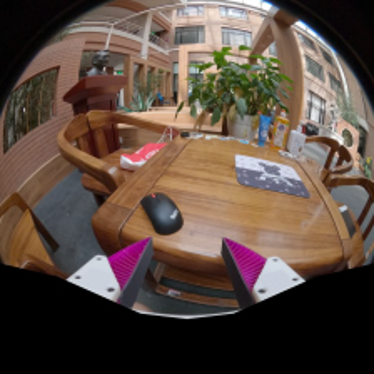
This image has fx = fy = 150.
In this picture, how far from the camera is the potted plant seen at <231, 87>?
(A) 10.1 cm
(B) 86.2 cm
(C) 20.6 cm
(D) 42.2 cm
B

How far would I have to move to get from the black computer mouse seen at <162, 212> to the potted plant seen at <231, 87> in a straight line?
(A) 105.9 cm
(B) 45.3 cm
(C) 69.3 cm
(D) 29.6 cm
A

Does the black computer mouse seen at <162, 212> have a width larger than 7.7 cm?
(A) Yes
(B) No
B

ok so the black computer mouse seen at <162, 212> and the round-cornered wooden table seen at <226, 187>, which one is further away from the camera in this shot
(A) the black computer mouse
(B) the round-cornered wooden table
B

